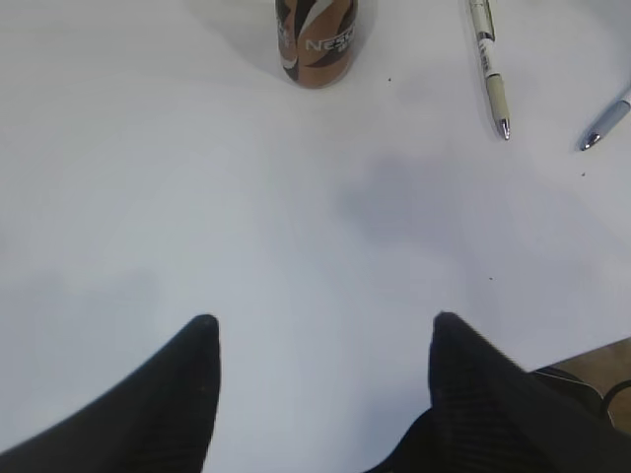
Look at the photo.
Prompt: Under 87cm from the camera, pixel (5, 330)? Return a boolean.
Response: True

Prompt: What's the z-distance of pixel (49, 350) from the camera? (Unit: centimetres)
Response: 34.6cm or so.

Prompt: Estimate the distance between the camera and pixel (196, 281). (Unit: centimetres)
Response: Roughly 36.0cm from the viewpoint.

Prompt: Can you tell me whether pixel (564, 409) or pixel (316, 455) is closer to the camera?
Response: It looks like pixel (564, 409) is nearer.

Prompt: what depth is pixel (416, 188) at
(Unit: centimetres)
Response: Maybe 38.1cm.

